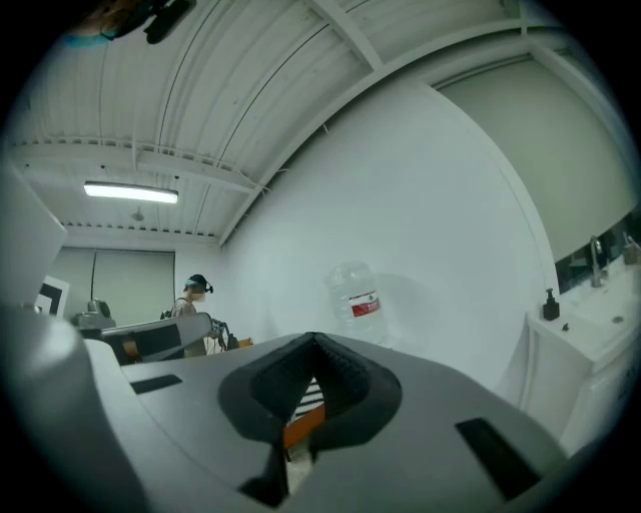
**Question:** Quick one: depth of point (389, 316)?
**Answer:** 34.0 in from the camera.

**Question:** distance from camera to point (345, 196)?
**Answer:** Looks like 43.7 in.

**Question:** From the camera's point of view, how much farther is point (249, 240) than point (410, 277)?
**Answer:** My estimate is 55.1 in.

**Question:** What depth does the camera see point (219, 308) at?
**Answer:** Depth: 102.7 in.

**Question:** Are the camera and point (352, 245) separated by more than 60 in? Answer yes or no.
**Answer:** no

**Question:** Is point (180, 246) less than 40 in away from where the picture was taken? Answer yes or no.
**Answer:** no

